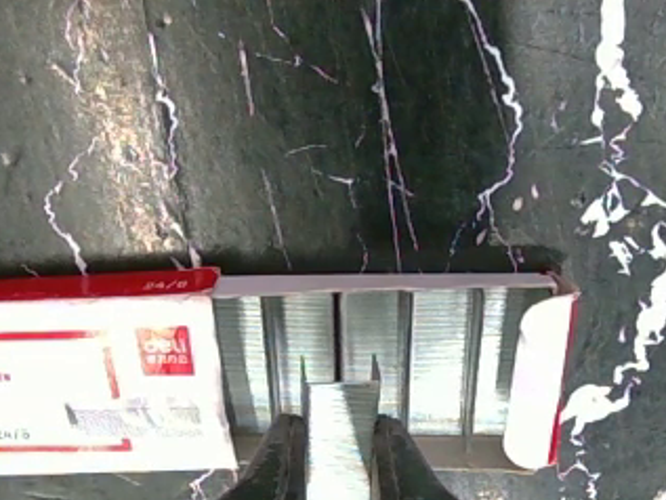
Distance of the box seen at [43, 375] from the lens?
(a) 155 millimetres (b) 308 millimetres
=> (a)
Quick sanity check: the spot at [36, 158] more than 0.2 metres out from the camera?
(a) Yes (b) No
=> (b)
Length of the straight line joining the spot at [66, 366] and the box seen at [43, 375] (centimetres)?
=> 0.5 centimetres
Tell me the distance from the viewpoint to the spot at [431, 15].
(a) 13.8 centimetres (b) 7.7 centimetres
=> (a)
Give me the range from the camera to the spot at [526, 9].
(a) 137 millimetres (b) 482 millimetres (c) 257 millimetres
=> (a)
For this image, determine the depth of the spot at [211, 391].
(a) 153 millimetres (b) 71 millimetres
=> (a)
